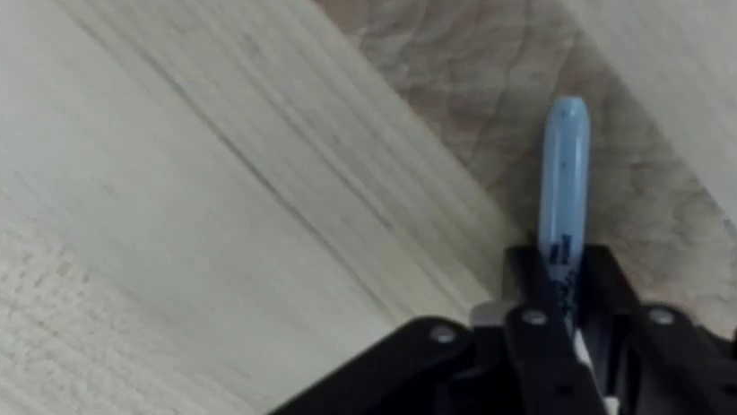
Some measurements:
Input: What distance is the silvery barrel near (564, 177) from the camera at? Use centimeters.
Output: roughly 15.5 centimeters
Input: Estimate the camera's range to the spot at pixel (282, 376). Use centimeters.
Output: roughly 17.8 centimeters
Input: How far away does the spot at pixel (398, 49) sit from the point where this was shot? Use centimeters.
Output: roughly 15.7 centimeters
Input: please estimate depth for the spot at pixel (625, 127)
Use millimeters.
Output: roughly 159 millimeters
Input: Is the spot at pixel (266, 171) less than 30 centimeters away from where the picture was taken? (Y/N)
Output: Y
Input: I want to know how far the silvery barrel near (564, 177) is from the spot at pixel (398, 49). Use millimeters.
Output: roughly 50 millimeters
